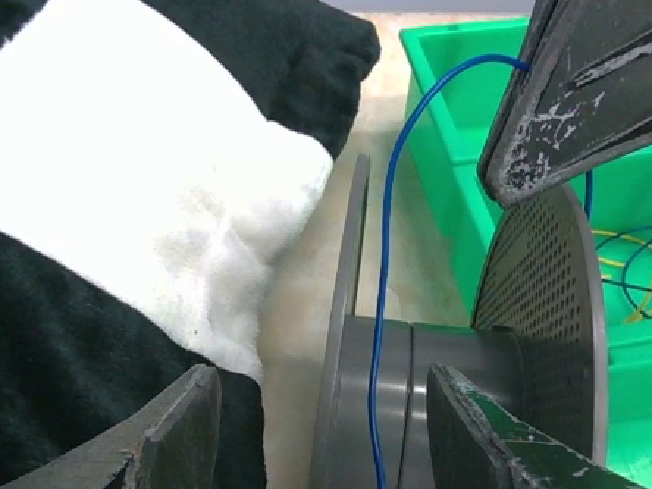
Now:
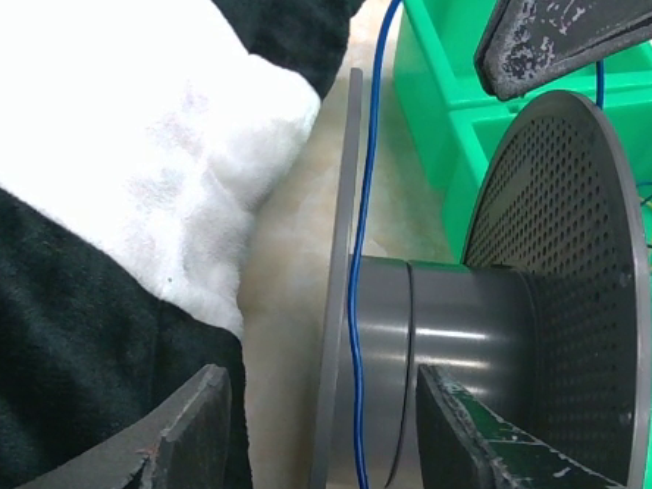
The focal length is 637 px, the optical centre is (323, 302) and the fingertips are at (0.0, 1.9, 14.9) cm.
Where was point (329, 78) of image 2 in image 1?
[341, 139]
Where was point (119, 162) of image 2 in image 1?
[151, 228]
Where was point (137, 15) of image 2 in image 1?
[166, 95]
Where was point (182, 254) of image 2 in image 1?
[207, 308]
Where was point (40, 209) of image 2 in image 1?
[83, 275]
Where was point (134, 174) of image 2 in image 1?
[162, 236]
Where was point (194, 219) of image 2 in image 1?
[217, 275]
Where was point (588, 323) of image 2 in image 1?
[561, 387]
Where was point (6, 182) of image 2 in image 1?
[54, 254]
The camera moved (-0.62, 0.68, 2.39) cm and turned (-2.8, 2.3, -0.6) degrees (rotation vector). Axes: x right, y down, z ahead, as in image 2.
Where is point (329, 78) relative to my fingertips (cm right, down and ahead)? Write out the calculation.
Same point in image 1: (341, 139)
Lens distortion: small
Without the rotation = (341, 139) rotated by (2.8, -2.3, 0.6) degrees = (317, 106)
Parallax in y = 106 - 78 = 28 px
Pixels from centre = 106 - 302 = -196 px
Depth = (focal length · move down - pixels from centre · move ahead) / parallax = (637 · 0.68 - (-196) · 2.39) / 28 = (433.16 - (-468.44)) / 28 = 901.6 / 28 = 32.2 cm
Right of the camera = (x - centre x) · depth / focal length = (329 - 323) · 32.2 / 637 = 0.3 cm
Down from the camera = (y - centre y) · depth / focal length = (78 - 302) · 32.2 / 637 = -11.3 cm
From the fingertips = (right, down, depth) - fingertips = (0.3, -11.3, 32.2) - (0.0, 1.9, 14.9) = (0.3, -13.2, 17.3) cm
Would the fingertips close on that exact spot? no
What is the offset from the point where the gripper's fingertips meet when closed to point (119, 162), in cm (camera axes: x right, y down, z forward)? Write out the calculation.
Same point in image 1: (151, 228)
Lens distortion: small
Without the rotation = (151, 228) rotated by (2.8, -2.3, 0.6) degrees = (123, 193)
Parallax in y = 193 - 162 = 31 px
Pixels from centre = 193 - 302 = -109 px
Depth = (focal length · move down - pixels from centre · move ahead) / parallax = (637 · 0.68 - (-109) · 2.39) / 31 = (433.16 - (-260.51)) / 31 = 693.67 / 31 = 22.4 cm
Right of the camera = (x - centre x) · depth / focal length = (119 - 323) · 22.4 / 637 = -7.2 cm
Down from the camera = (y - centre y) · depth / focal length = (162 - 302) · 22.4 / 637 = -4.9 cm
From the fingertips = (right, down, depth) - fingertips = (-7.2, -4.9, 22.4) - (0.0, 1.9, 14.9) = (-7.2, -6.8, 7.5) cm
Would the fingertips close on that exact spot? no
